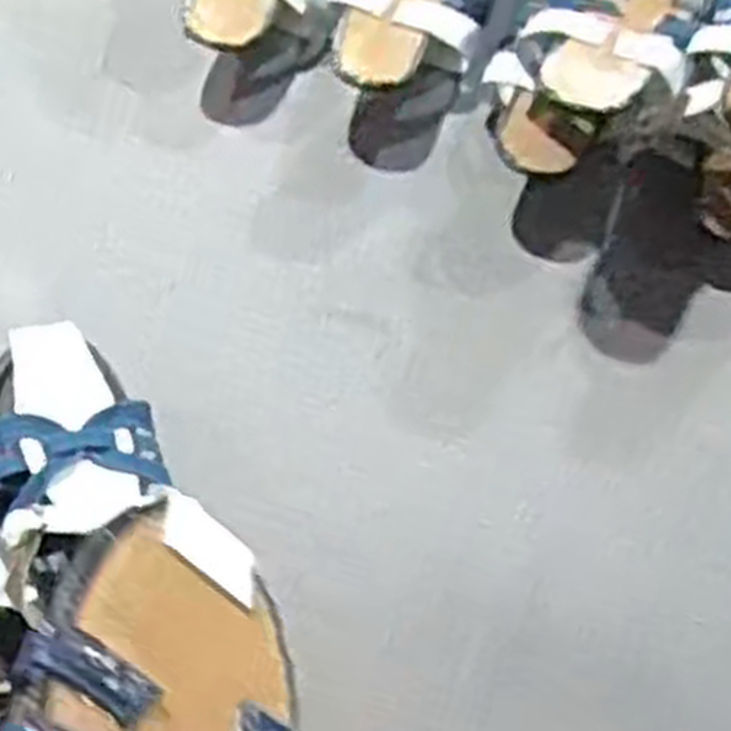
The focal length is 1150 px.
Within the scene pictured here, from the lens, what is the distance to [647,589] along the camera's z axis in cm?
68.6

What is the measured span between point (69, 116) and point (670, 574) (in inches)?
19.78

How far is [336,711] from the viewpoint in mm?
630

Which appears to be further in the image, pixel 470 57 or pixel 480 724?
pixel 470 57

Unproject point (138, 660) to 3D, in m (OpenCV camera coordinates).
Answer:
(-0.061, 0.080, 0.300)

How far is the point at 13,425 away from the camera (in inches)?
25.29

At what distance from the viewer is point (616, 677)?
2.173ft

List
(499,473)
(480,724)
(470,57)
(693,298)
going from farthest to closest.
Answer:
(470,57)
(693,298)
(499,473)
(480,724)

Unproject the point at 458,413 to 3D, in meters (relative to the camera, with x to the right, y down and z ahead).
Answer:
(0.058, 0.032, 0.738)

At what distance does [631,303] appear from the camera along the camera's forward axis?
78.9cm

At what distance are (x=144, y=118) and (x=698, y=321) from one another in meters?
0.41

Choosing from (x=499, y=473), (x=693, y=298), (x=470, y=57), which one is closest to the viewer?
(x=499, y=473)

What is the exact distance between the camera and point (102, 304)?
2.421 ft

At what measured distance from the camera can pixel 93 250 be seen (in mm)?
756

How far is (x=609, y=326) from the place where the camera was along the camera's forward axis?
77.8 centimetres

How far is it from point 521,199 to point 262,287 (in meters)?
0.19

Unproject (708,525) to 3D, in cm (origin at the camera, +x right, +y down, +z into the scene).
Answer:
(20.5, 9.8, 70.6)

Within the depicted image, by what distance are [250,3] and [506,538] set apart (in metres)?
0.43

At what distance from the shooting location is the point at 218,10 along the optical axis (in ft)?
2.77

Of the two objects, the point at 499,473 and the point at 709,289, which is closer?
the point at 499,473

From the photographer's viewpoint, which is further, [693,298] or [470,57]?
[470,57]

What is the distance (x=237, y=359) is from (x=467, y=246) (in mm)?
180

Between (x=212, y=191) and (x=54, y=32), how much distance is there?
0.18 m
